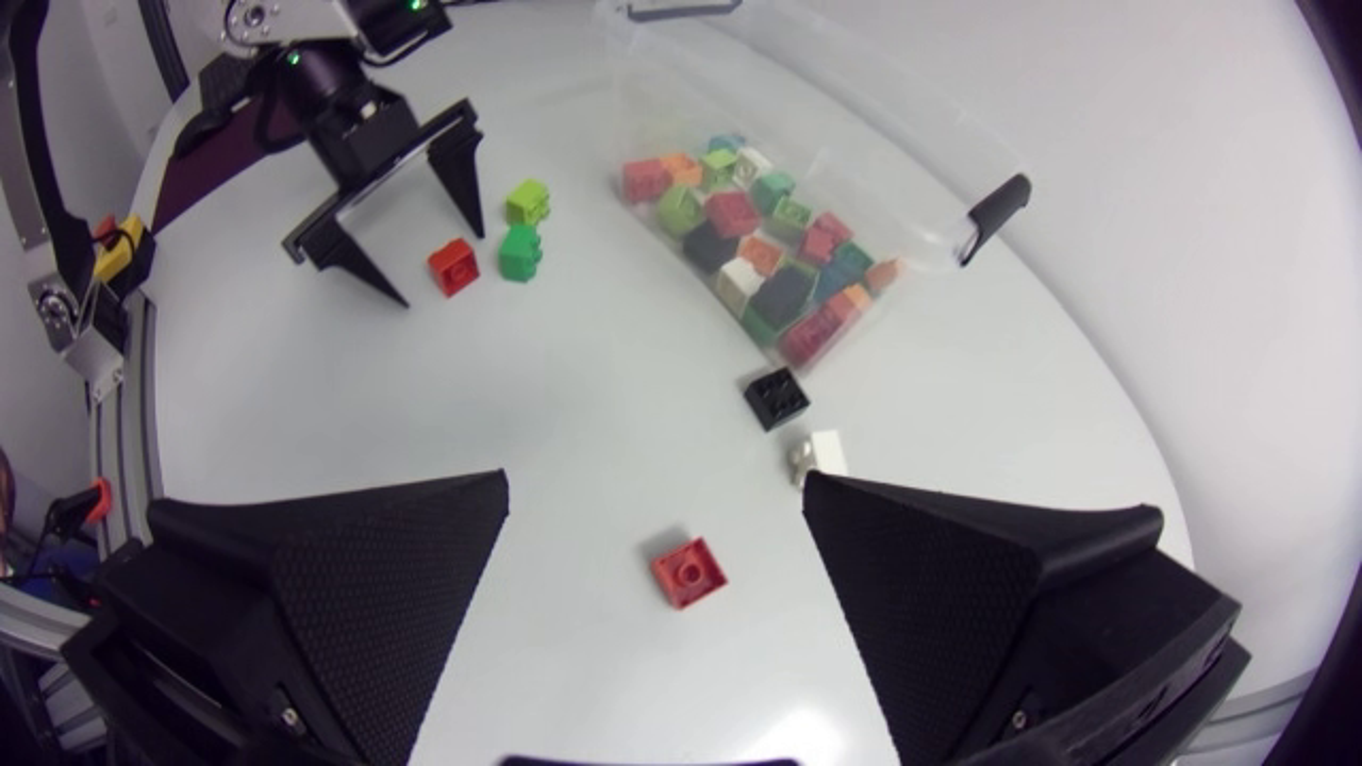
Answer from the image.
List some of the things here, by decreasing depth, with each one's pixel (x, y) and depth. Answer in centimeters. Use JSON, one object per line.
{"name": "red toy brick", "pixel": [643, 181], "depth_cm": 36.1}
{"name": "green toy brick", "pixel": [528, 205], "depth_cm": 35.9}
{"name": "black toy brick", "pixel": [703, 247], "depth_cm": 34.4}
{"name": "green toy brick", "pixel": [682, 211], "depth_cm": 33.8}
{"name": "green toy brick", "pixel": [520, 252], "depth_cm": 33.2}
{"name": "white toy brick", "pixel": [737, 281], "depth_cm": 33.0}
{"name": "red toy brick", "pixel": [454, 264], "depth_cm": 32.9}
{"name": "orange toy brick", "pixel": [682, 169], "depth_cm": 30.9}
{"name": "black toy brick", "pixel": [775, 398], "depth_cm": 30.6}
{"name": "red toy brick", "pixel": [735, 215], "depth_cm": 29.0}
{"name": "orange toy brick", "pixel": [765, 256], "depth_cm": 28.7}
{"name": "white toy brick", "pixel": [822, 452], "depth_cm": 28.1}
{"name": "green toy brick", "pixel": [718, 164], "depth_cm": 27.3}
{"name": "red toy brick", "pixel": [688, 573], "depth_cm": 25.7}
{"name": "white toy brick", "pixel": [750, 164], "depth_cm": 24.9}
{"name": "green toy brick", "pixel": [771, 188], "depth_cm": 24.6}
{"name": "red toy brick", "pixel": [818, 245], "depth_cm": 24.1}
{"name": "green toy brick", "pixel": [848, 258], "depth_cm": 22.8}
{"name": "clear plastic container", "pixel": [803, 173], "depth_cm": 20.3}

